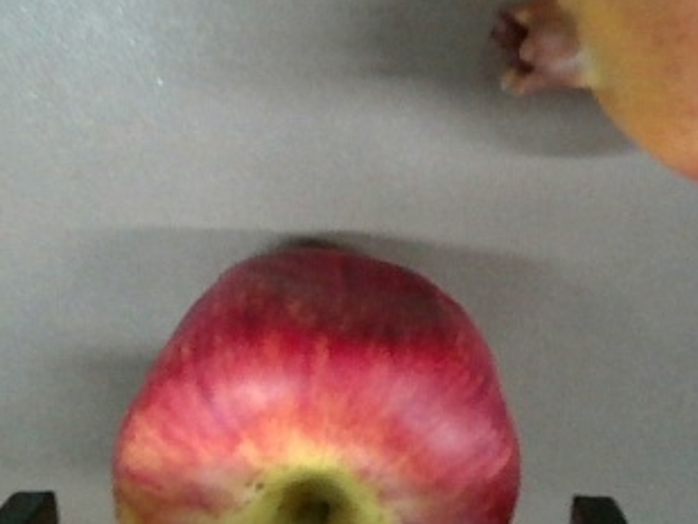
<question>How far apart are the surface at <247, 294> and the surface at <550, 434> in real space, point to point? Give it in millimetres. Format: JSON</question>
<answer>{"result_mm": 92}</answer>
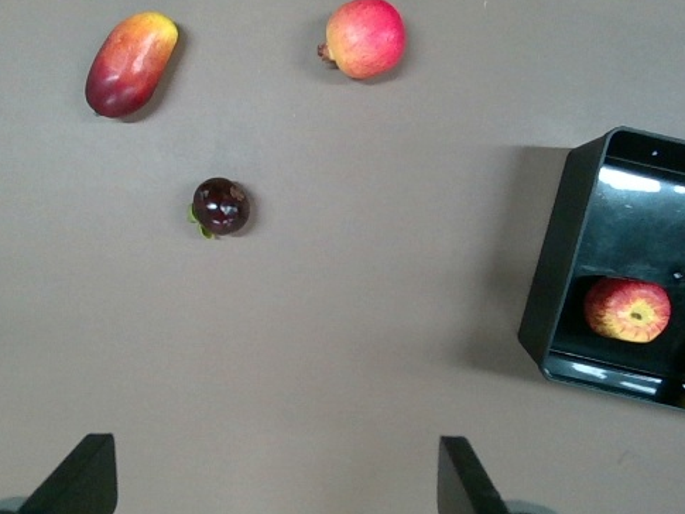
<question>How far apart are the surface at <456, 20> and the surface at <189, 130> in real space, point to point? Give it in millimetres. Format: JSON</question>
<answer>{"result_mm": 310}</answer>
